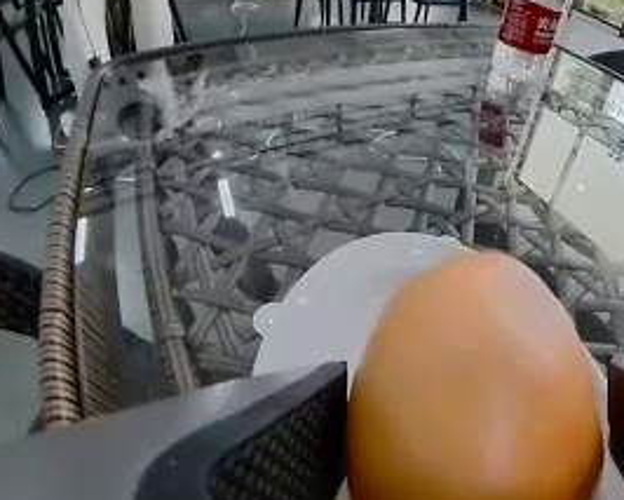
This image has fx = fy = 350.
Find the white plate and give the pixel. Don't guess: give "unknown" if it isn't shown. (317, 301)
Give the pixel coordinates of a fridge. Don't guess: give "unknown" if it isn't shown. unknown
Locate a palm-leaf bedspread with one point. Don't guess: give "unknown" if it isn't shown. unknown
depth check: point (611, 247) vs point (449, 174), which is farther Point (449, 174), by depth.
